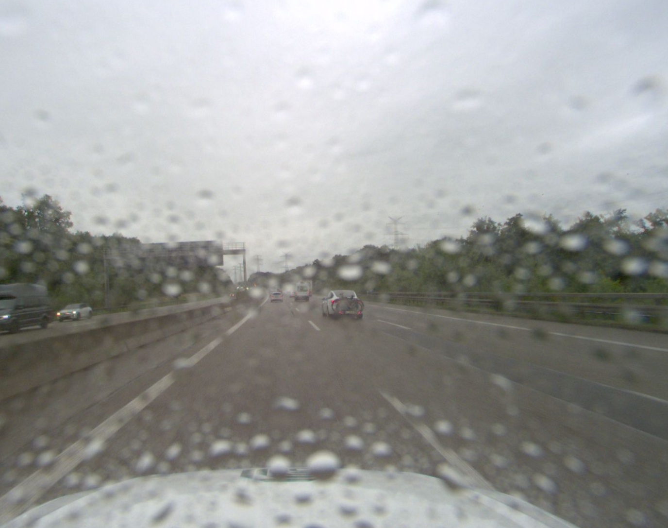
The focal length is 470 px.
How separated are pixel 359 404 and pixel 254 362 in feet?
14.2

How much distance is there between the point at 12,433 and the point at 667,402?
8069 millimetres

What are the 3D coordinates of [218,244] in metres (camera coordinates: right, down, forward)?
(-16.21, -2.66, 63.27)

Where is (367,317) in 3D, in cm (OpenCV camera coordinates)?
(153, 267, 2384)

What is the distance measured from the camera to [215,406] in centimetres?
611

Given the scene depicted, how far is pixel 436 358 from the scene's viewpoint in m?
10.7

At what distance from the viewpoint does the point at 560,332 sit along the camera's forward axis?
16.7 meters

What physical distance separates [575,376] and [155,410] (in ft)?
22.7

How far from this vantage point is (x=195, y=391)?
278 inches

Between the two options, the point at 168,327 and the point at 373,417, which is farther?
the point at 168,327

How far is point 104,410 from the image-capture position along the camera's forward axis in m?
5.84

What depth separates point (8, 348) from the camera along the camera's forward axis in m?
6.87

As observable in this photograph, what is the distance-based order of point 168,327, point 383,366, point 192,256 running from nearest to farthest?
point 383,366, point 168,327, point 192,256

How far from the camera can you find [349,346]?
13.0m

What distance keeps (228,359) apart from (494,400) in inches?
236

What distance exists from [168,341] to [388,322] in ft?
36.2

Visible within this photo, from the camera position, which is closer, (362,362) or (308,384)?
(308,384)

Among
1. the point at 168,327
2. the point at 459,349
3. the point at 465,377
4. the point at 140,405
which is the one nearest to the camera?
the point at 140,405

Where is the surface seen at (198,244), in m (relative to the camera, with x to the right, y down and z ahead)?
(-19.39, -2.73, 64.49)

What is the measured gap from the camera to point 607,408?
628 cm

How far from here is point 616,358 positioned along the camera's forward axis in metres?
10.6

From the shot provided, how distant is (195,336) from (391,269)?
66155 mm

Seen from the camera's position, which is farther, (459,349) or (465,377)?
(459,349)
